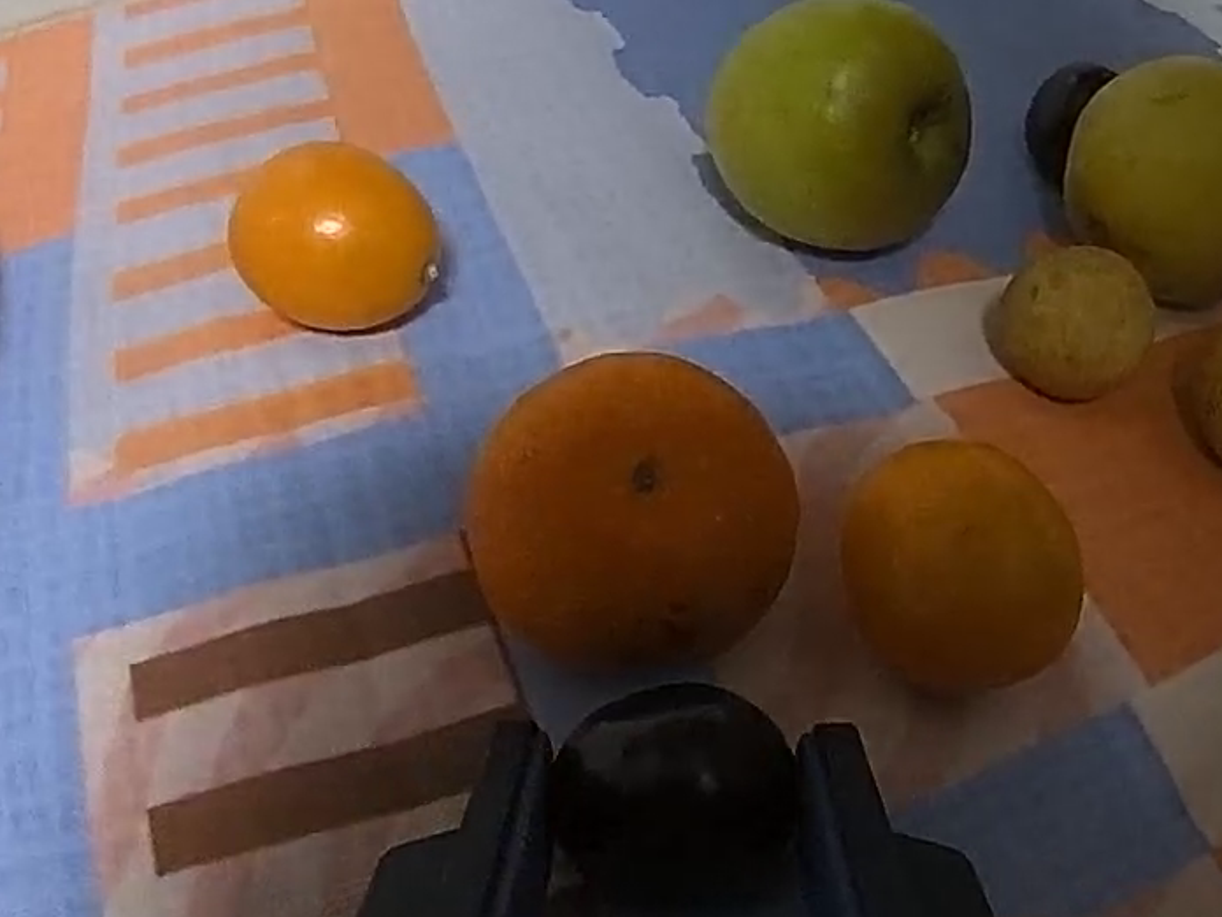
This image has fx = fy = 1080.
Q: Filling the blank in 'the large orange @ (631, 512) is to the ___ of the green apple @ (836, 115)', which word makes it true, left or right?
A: Left.
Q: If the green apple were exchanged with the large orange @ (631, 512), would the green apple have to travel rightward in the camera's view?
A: No.
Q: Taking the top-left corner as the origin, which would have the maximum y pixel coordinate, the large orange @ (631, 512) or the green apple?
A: The large orange.
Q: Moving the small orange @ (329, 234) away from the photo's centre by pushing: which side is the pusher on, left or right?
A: Right.
